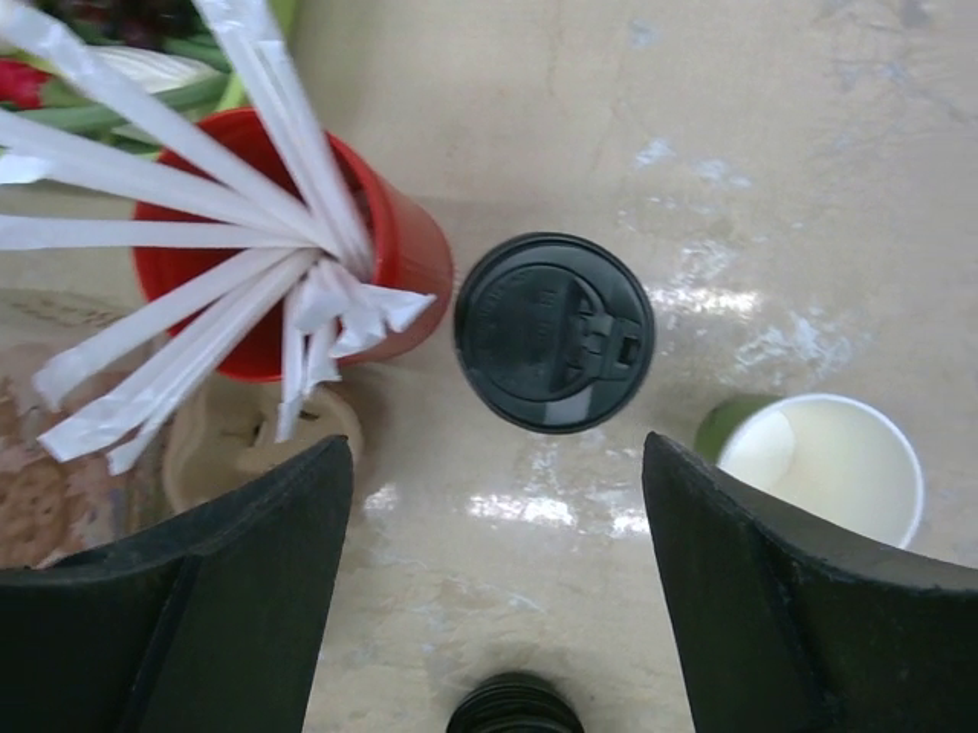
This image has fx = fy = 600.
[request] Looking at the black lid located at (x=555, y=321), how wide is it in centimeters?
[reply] 8.6 cm
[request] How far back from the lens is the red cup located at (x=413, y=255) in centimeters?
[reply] 27.4 cm
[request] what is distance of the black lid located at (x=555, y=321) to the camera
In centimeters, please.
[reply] 26.1 cm
